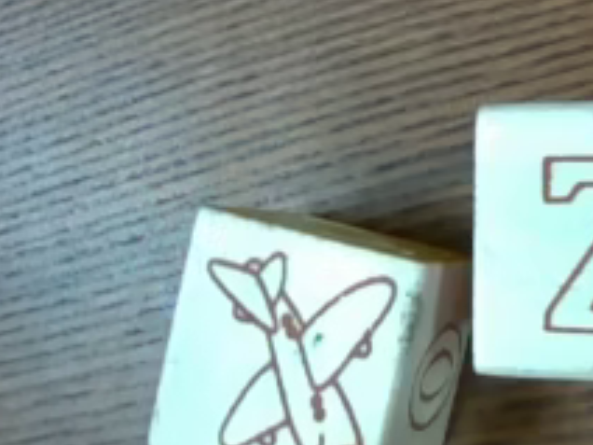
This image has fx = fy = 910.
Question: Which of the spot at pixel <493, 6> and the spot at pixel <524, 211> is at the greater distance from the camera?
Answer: spot at pixel <493, 6>

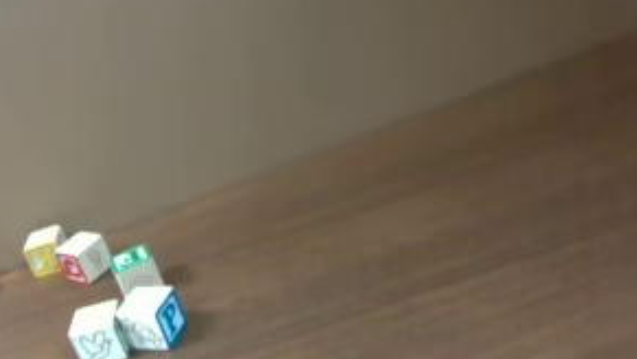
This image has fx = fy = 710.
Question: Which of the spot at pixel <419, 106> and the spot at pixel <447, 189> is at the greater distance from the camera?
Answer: spot at pixel <419, 106>

